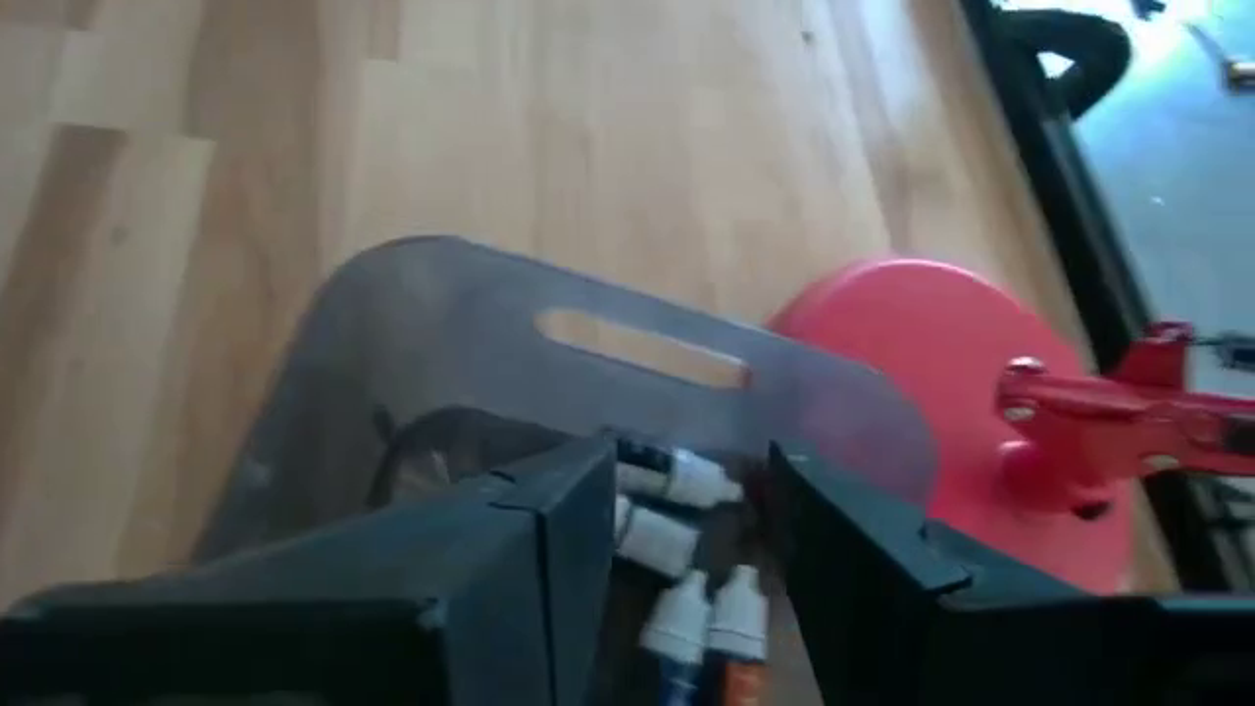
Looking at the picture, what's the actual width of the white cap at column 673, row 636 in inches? 0.6
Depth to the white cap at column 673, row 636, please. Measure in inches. 6.8
